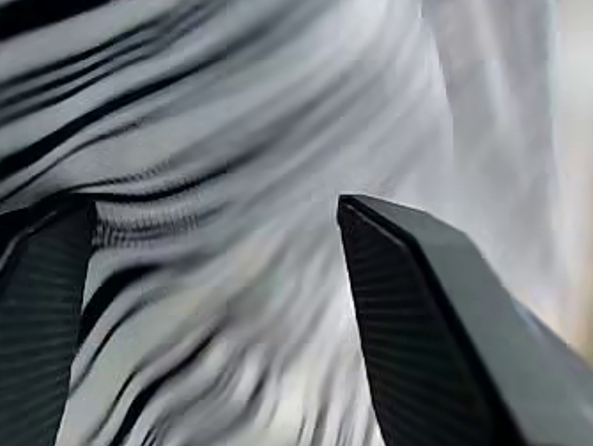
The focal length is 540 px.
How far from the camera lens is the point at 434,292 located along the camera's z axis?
0.223 ft

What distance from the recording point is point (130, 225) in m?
0.091

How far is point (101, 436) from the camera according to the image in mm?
98

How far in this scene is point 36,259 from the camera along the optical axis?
0.071m

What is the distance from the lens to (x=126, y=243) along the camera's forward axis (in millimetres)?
92

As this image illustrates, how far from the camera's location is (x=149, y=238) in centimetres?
9.6

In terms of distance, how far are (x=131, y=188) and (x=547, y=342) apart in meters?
0.064

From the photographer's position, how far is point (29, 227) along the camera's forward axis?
71mm

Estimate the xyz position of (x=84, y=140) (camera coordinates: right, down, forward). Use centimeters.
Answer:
(-3.4, -1.3, 8.1)

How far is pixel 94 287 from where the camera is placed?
89 mm

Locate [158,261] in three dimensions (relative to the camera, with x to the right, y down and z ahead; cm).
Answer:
(-2.6, 0.7, 9.8)
